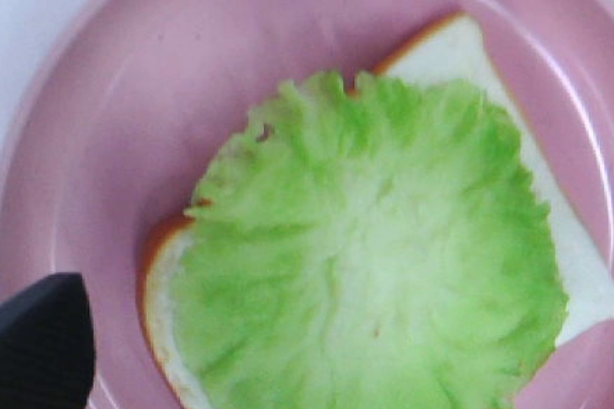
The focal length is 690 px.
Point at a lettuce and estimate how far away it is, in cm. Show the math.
Pixel: (369, 299)
Edges: (175, 316), (549, 238)
Span in pixels = √((549 − 175)² + (316 − 238)²) = 382 px
Actual span ≈ 11.3 cm
Distance = focal length × actual span / span in pixels = 690 × 11.3 / 382 = 20.4 cm
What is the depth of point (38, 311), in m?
0.101
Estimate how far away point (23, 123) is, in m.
0.179
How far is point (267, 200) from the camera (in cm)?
19.0
